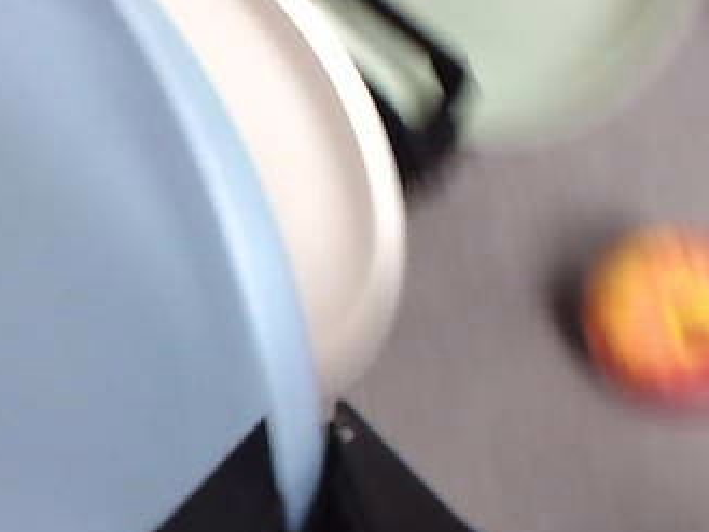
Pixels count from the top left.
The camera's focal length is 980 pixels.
Pixel <24, 427> or pixel <675, 287>: which one is farther away from the camera?

Pixel <675, 287>.

What's the camera's distance to pixel <701, 156>?

47.4 cm.

Compute the depth of pixel <671, 250> in camera coordinates.

42.2 cm.

At what distance from the camera does pixel <477, 169> appear?

46.9 cm.

Camera-to-pixel <365, 154> range?

29.7 cm.

Compute the depth of pixel <677, 490> in camera coordinates.

42.7 cm.

